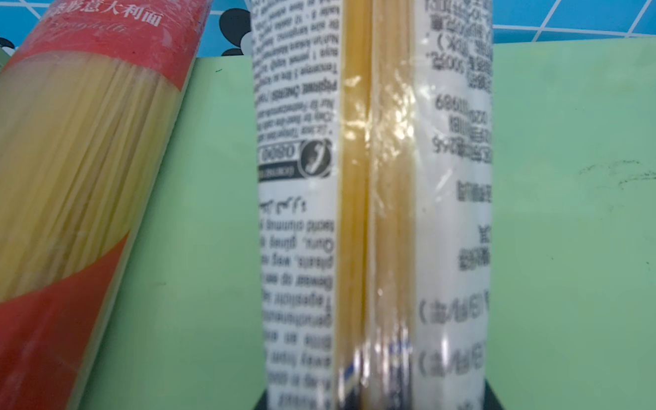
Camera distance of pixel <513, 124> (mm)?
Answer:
163 mm.
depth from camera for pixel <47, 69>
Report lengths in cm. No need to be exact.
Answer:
16 cm.
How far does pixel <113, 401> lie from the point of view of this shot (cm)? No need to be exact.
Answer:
14 cm.
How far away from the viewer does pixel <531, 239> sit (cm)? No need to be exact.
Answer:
14 cm.
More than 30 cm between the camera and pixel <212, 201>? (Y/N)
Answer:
N.
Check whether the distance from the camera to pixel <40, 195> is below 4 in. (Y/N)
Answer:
N.
